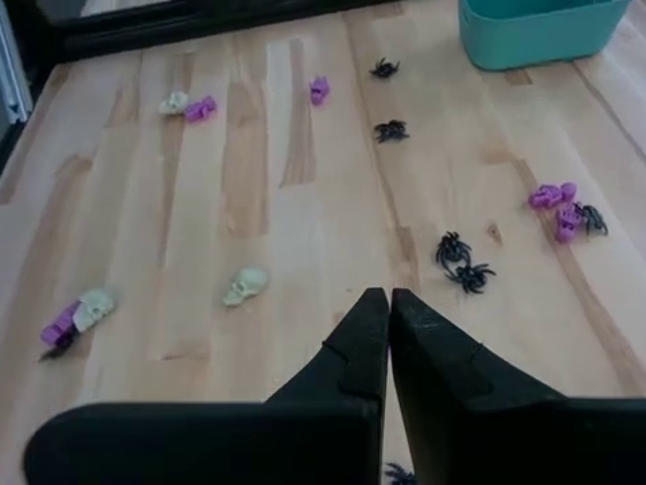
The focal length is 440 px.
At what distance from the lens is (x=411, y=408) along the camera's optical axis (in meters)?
0.085

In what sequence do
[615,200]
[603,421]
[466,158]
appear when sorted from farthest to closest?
[466,158], [615,200], [603,421]

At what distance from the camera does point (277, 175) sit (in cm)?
39.3

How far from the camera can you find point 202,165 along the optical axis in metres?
0.418

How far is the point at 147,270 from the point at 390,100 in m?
0.270

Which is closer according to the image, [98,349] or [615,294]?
[615,294]

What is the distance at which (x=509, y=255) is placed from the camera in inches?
12.03

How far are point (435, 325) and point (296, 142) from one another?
0.351m

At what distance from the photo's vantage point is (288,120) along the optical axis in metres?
0.434

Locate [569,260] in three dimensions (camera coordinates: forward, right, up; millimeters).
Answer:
(294, 173, -13)

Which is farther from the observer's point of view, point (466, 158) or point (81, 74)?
point (81, 74)

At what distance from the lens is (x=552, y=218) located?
31.5 cm

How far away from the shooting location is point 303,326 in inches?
11.93

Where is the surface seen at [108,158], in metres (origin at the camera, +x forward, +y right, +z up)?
(0.447, -0.210, 0.083)

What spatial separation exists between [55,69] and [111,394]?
0.457m

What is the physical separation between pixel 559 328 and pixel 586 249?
0.067m

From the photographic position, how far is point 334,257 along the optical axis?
0.331 meters

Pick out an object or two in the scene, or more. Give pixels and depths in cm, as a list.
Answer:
- table (264, 175): 39.6 cm
- cream skull (246, 284): 31.6 cm
- spider (591, 218): 30.0 cm
